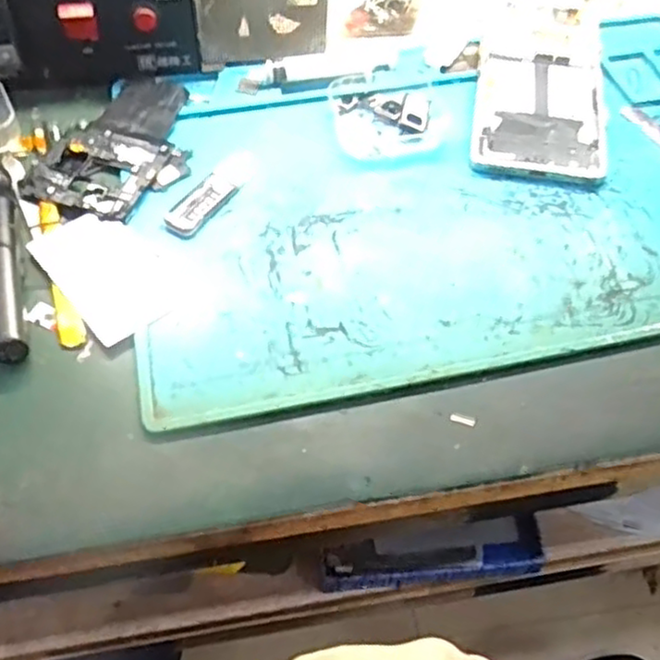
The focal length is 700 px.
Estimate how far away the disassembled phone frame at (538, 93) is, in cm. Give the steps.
Opposite edges: (542, 23), (542, 176)
Actual span: about 9.3 cm
Span in pixels = 176 - 23 = 153 px
Depth = focal length * actual span / span in pixels = 700 * 9.3 / 153 = 42.5 cm
